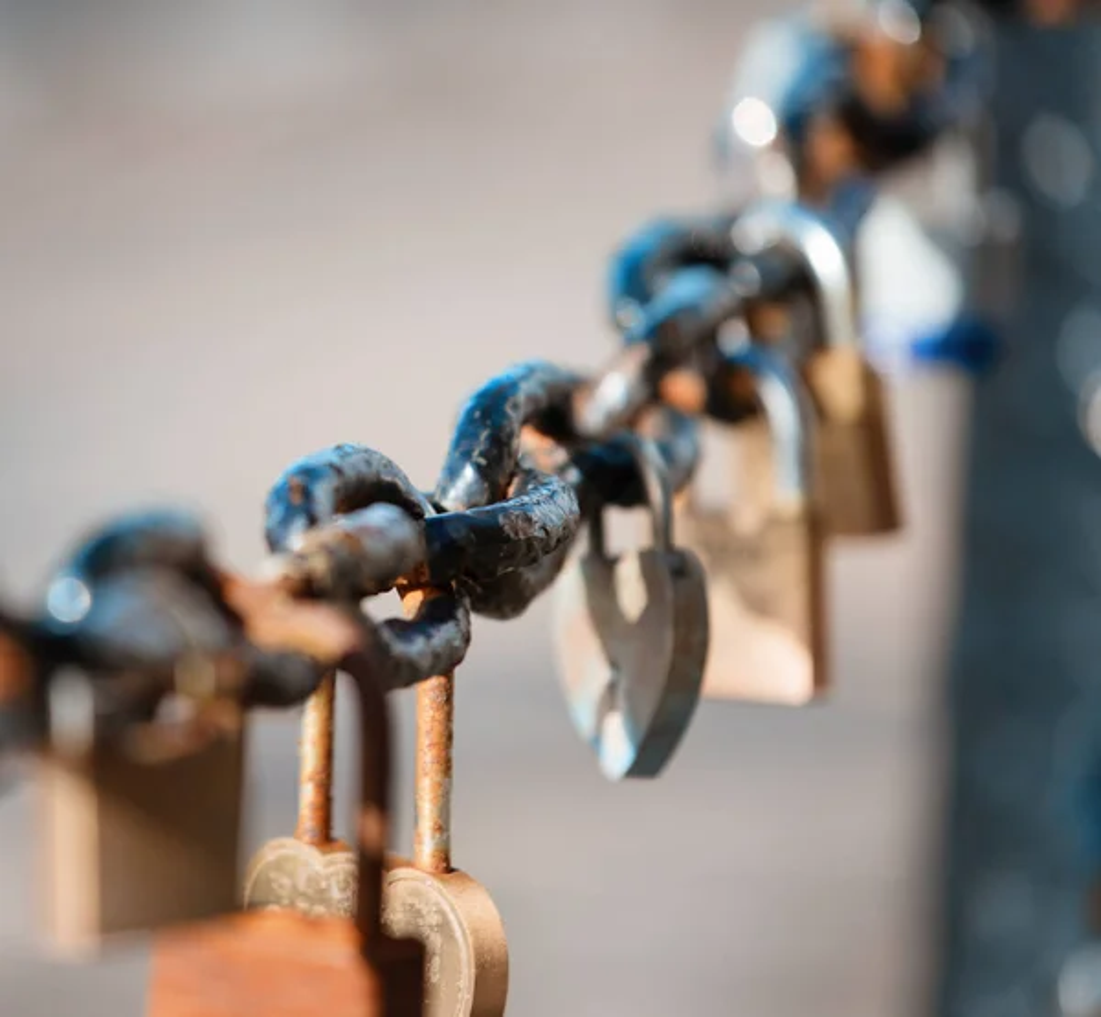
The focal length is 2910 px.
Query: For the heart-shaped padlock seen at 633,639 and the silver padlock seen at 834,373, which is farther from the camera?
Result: Of the heart-shaped padlock seen at 633,639 and the silver padlock seen at 834,373, the one sitting further away is the silver padlock.
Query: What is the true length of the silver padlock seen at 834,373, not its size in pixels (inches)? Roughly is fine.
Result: The real-world length of the silver padlock seen at 834,373 comes to approximately 3 inches.
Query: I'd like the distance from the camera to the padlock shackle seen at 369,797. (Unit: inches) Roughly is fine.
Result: The padlock shackle seen at 369,797 appears at a camera distance of 15 inches.
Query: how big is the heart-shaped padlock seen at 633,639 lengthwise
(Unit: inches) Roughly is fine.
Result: The physical length of the heart-shaped padlock seen at 633,639 comes to roughly 2 inches.
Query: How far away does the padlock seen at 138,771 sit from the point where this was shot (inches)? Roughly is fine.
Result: The camera sees the padlock seen at 138,771 at a depth of 14 inches.
